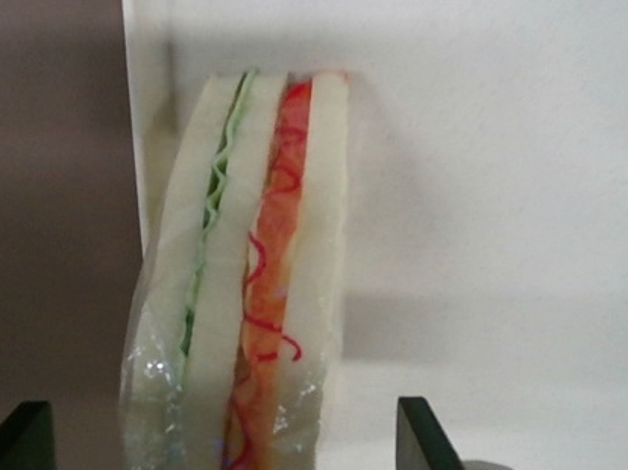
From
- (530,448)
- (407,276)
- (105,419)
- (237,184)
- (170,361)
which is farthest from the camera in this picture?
(105,419)

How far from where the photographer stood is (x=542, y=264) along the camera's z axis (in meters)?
0.206

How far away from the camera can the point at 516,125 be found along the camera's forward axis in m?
0.188

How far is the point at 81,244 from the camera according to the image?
0.737ft

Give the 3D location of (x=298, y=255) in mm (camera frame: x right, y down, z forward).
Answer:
(-4, 5, 150)

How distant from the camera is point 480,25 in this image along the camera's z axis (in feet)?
0.579

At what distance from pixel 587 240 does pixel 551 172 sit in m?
0.028

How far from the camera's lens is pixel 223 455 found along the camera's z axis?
0.135 metres

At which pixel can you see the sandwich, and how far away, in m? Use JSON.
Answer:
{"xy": [251, 328], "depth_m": 0.140}

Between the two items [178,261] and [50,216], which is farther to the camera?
[50,216]

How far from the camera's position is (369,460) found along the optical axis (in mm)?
249

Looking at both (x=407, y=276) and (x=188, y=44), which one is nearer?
(x=188, y=44)

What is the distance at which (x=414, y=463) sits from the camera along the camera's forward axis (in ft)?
0.432

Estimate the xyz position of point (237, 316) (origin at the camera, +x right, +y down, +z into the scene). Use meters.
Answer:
(-0.018, 0.019, 0.142)

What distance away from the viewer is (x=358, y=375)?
0.232m

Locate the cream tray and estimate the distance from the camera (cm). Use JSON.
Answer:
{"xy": [539, 72], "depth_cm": 18.0}

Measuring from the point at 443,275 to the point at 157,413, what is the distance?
114mm

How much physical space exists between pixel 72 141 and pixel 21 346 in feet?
0.319

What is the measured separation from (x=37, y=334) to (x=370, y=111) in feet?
0.545
